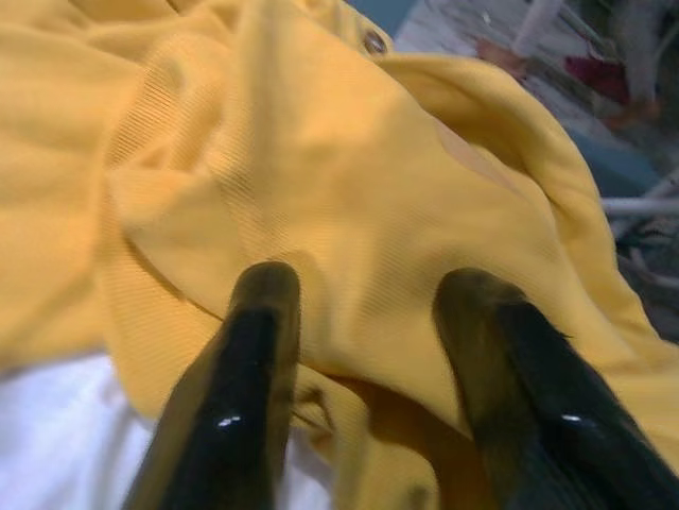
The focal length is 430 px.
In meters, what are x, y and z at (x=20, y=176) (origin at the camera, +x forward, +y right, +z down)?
(0.121, -0.092, -0.022)

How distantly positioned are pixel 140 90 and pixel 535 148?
130 mm

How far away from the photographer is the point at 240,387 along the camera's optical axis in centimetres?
6.1

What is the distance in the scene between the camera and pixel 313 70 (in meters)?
0.126

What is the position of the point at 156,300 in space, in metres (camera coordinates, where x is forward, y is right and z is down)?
(0.108, -0.048, 0.011)

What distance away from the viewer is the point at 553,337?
0.229 feet

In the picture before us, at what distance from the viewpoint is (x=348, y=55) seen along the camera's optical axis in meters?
0.129

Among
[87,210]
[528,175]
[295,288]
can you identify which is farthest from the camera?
[528,175]

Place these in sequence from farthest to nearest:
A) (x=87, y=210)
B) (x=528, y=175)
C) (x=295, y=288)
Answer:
(x=528, y=175) > (x=87, y=210) > (x=295, y=288)

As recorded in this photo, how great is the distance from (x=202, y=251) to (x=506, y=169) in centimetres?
11.2

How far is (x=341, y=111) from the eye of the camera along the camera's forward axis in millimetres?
121

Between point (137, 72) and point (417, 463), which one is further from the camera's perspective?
point (137, 72)

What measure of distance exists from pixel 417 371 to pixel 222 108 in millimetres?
82

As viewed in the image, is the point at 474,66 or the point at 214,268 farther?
the point at 474,66

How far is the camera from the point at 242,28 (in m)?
0.121

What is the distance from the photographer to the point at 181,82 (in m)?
0.119

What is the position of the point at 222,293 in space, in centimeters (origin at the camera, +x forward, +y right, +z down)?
(10.5, -3.0, 0.9)

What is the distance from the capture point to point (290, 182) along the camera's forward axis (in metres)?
0.114

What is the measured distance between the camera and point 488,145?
6.31 inches

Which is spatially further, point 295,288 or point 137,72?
point 137,72

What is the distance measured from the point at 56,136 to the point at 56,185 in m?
0.016

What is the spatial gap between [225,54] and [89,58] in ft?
0.167

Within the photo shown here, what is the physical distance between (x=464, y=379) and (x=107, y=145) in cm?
11.1
